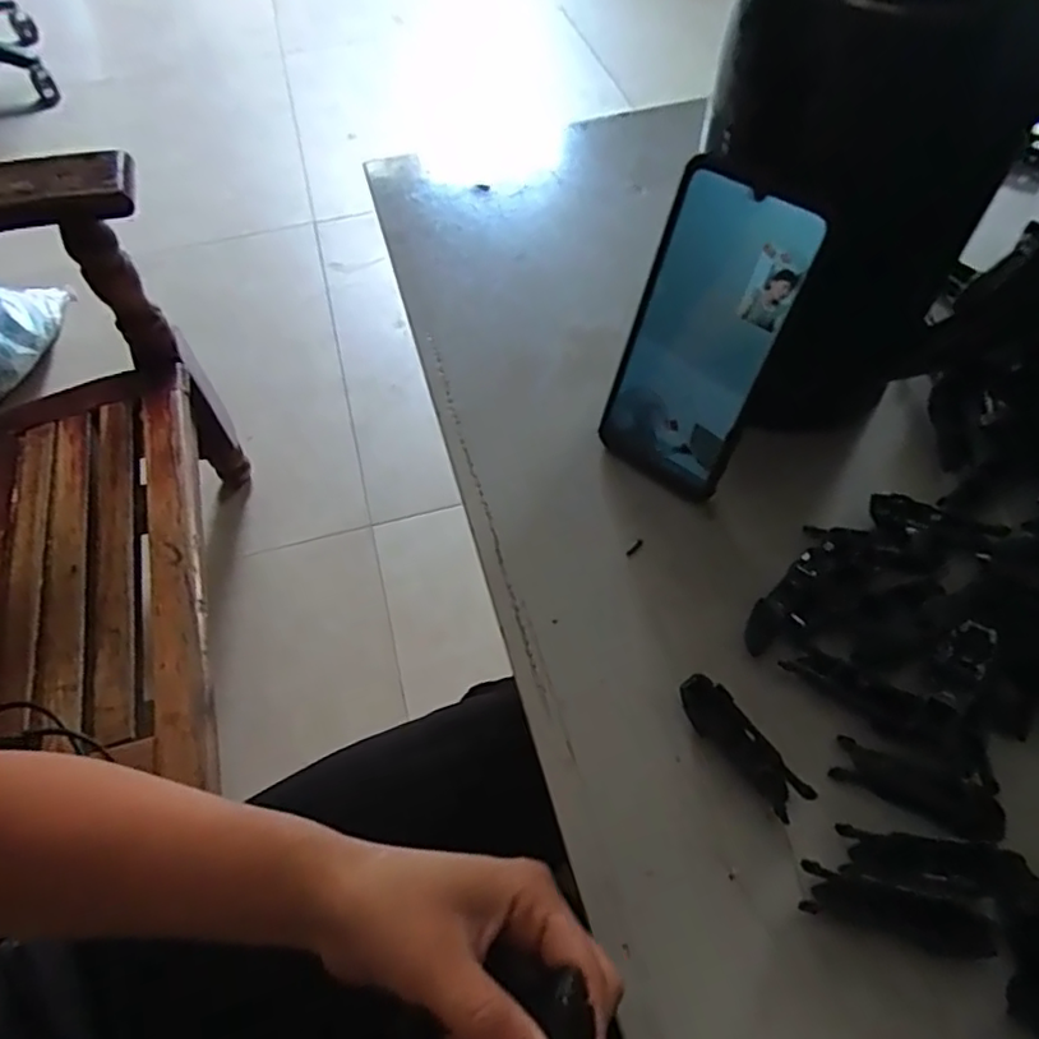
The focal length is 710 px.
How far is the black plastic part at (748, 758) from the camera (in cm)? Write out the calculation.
Opposite edges: (683, 681), (788, 801)
Actual span across the line of sight ~ 7.5 cm
Span in the image = sqrt((788 - 683)**2 + (801 - 681)**2) = 159 px
Distance = focal length * actual span / span in the image = 710 * 7.5 / 159 = 33.5 cm
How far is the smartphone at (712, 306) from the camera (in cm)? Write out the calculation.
Opposite edges: (764, 194), (643, 472)
Actual span across the line of sight ~ 15.9 cm
Span in the image = sqrt((764 - 643)**2 + (472 - 194)**2) = 303 px
Distance = focal length * actual span / span in the image = 710 * 15.9 / 303 = 37.3 cm
